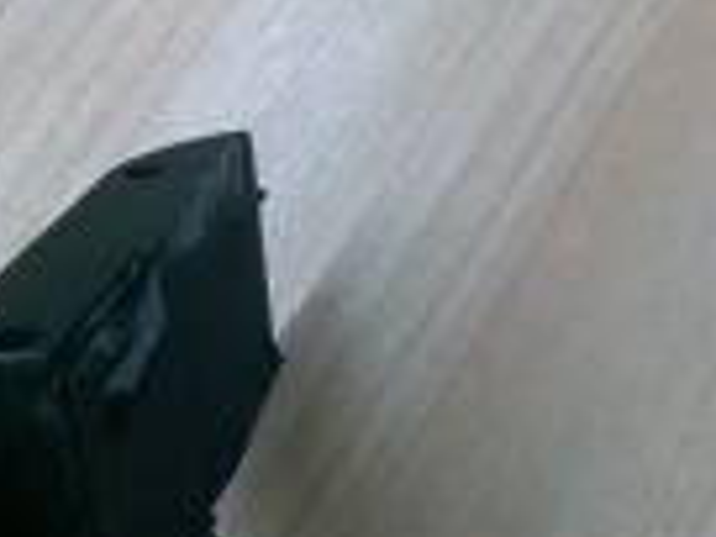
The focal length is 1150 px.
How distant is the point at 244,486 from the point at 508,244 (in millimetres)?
32

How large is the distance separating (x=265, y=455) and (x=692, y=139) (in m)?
0.050

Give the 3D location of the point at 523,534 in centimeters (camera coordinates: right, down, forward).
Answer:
(1.4, 2.3, 9.8)

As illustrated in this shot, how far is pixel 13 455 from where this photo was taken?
0.226ft

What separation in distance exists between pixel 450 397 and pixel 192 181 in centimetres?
3.2

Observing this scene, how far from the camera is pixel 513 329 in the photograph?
0.105 meters

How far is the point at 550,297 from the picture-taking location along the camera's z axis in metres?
0.105

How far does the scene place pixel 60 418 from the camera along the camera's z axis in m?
0.068

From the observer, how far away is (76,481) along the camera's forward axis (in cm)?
6.9

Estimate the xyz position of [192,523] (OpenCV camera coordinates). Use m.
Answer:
(-0.011, 0.017, 0.080)

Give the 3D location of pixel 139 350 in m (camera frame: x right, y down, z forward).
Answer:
(-0.013, 0.005, 0.073)

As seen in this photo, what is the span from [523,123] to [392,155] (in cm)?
1.3

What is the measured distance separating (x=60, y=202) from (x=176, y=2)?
24 mm

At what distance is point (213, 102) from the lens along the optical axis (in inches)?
4.67

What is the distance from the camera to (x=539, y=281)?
4.16 inches

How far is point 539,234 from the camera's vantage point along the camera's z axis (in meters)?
0.107

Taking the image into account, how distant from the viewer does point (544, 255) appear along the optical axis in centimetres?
10.7
